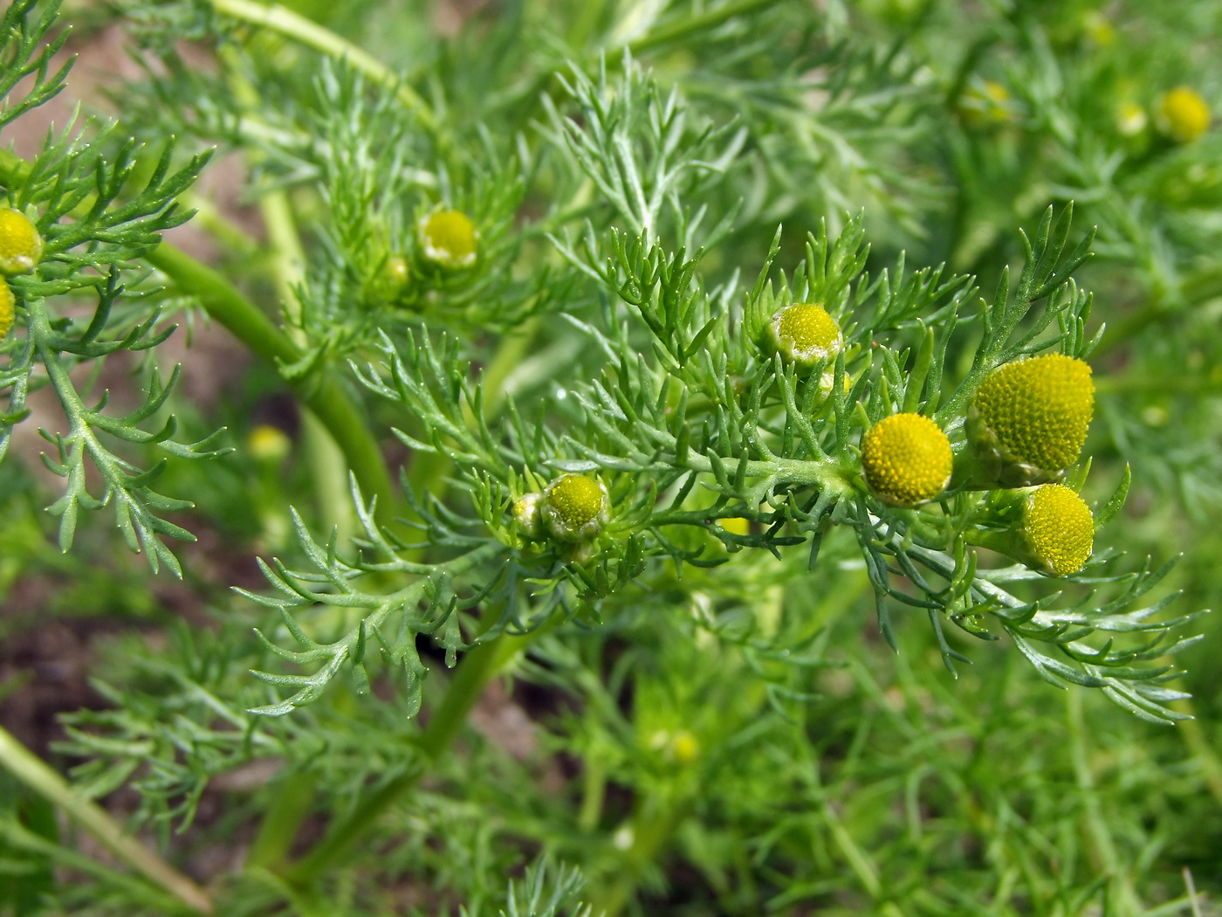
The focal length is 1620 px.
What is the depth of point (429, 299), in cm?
13.6
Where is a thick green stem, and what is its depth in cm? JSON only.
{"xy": [284, 352], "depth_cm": 13.6}
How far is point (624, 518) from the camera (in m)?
0.114
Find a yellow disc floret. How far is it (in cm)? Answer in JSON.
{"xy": [1039, 409], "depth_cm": 9.8}
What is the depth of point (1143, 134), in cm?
18.7
